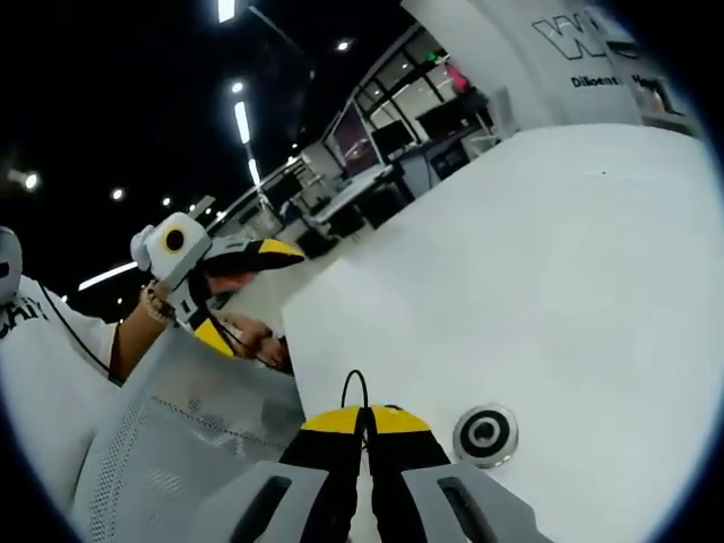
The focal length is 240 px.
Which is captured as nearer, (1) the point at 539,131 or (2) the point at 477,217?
(2) the point at 477,217

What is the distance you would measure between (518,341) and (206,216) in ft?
19.95

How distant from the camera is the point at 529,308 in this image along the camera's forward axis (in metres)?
0.18

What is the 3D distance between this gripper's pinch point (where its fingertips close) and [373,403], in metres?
0.09

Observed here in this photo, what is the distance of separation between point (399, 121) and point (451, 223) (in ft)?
8.87

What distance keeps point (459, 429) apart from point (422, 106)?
408.4 centimetres

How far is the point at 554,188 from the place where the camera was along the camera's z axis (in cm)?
29.2

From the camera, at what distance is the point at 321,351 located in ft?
1.05

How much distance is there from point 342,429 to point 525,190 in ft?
1.52

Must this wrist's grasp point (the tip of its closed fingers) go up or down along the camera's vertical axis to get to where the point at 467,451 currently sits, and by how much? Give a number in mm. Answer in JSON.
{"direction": "down", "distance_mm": 37}

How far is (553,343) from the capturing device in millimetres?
142

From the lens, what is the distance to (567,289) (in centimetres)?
16.5

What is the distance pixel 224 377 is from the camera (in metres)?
0.24

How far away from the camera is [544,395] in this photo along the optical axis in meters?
0.12

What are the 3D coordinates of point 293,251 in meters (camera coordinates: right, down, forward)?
(-0.068, -0.033, 0.219)

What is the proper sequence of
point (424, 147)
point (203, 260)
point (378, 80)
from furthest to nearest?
1. point (378, 80)
2. point (424, 147)
3. point (203, 260)

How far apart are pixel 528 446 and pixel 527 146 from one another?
814 millimetres

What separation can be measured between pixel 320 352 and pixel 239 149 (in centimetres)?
447.8

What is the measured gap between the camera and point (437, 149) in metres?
1.82

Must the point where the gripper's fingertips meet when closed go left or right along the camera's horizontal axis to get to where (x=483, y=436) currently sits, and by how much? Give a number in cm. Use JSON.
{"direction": "right", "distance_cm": 6.7}

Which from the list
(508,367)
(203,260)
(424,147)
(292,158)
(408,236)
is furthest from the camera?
(292,158)

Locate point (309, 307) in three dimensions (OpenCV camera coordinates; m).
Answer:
(-0.110, 0.041, 0.463)

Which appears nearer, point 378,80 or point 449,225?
point 449,225

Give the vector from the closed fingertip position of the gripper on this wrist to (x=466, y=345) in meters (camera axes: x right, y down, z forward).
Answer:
(0.087, -0.009, 0.072)

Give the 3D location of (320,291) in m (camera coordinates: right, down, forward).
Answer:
(-0.092, 0.010, 0.494)

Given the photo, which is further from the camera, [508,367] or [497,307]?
[497,307]

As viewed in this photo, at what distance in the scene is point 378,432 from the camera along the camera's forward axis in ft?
0.26
